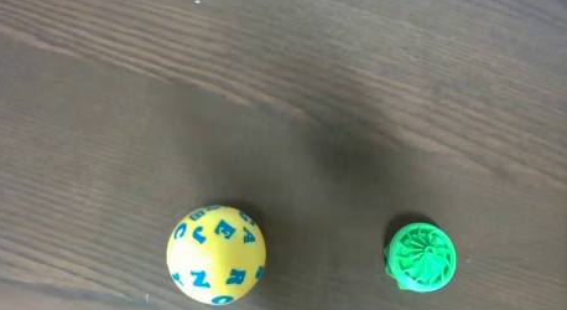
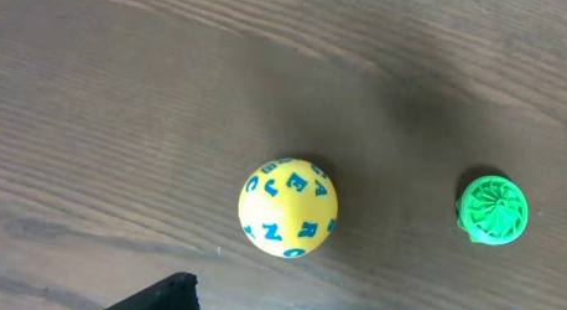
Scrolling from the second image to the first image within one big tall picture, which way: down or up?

up

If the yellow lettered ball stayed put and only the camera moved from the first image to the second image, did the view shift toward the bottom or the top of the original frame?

the bottom

